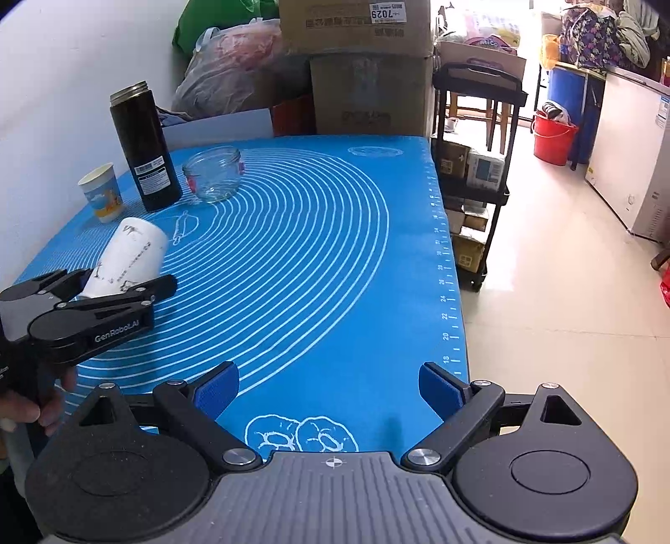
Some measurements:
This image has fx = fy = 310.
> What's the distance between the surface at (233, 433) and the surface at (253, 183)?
36.0 centimeters.
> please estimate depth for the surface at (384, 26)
37.1 centimeters.
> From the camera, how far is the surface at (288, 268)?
28.3 centimeters.
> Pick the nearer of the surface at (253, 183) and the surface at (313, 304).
The surface at (313, 304).
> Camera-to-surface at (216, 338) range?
23.1 centimeters.
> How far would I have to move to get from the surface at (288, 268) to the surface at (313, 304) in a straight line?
5.2 centimeters.
